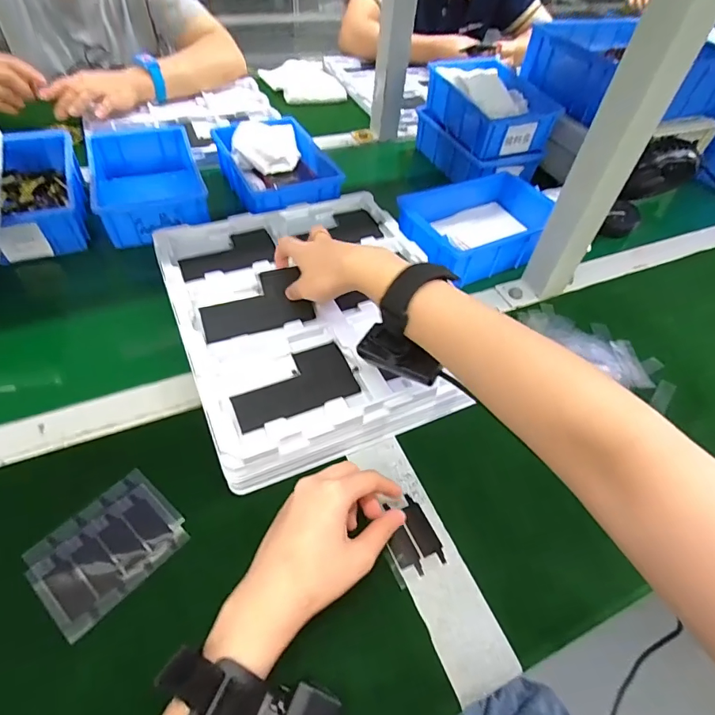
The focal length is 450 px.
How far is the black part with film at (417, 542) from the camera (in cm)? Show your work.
Edge pixels: (408, 495), (442, 564)
Real size ≈ 6.2 cm
Apparent size = sqrt((442 - 408)^2 + (564 - 495)^2) = 77 px
Depth = focal length * real size / apparent size = 450 * 6.2 / 77 = 36.2 cm
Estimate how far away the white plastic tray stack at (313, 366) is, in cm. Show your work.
Edge pixels: (242, 213), (319, 466)
Real size ≈ 27.9 cm
Apparent size = sqrt((319 - 242)^2 + (466 - 213)^2) = 264 px
Depth = focal length * real size / apparent size = 450 * 27.9 / 264 = 47.6 cm
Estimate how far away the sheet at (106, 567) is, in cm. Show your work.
Edge pixels: (43, 606), (171, 503)
Real size ≈ 12.3 cm
Apparent size = sqrt((171 - 43)^2 + (606 - 503)^2) = 164 px
Depth = focal length * real size / apparent size = 450 * 12.3 / 164 = 33.8 cm
